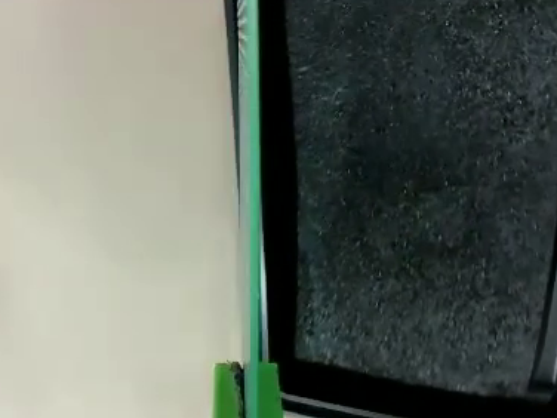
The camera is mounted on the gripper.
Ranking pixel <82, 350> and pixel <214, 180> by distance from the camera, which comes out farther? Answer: pixel <82, 350>
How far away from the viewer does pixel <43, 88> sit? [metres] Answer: 0.263
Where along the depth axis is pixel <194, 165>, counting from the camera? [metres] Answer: 0.235
